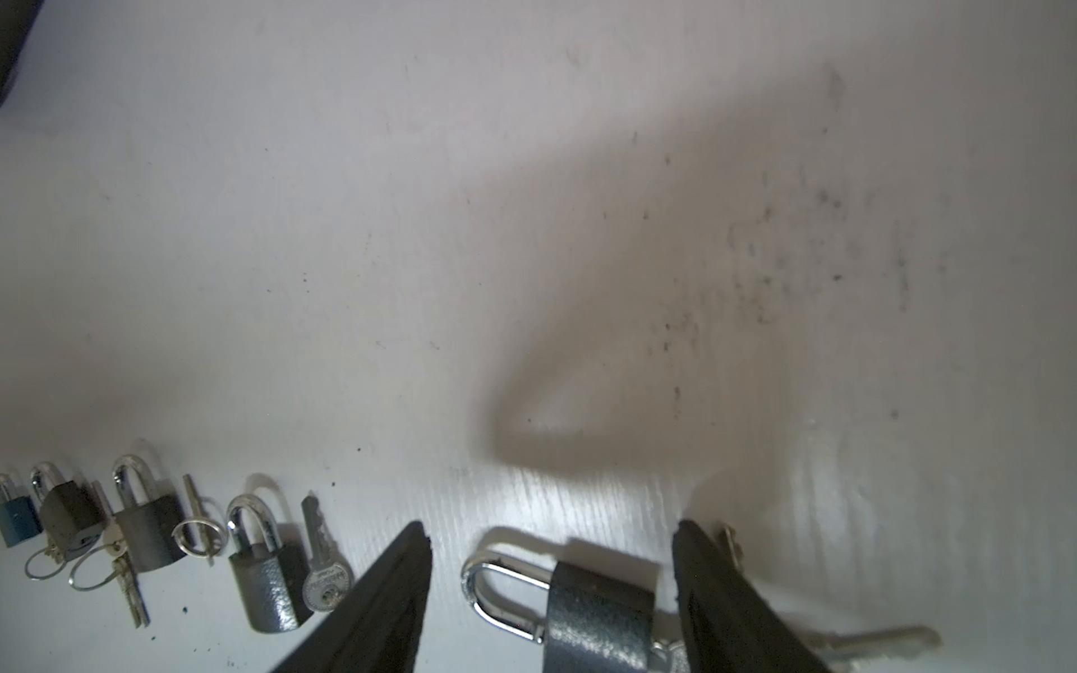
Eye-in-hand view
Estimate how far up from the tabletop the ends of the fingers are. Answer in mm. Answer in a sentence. The tips are 17 millimeters up.
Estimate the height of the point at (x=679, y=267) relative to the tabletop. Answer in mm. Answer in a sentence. Its height is 0 millimeters.
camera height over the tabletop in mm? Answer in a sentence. It's 97 millimeters up.
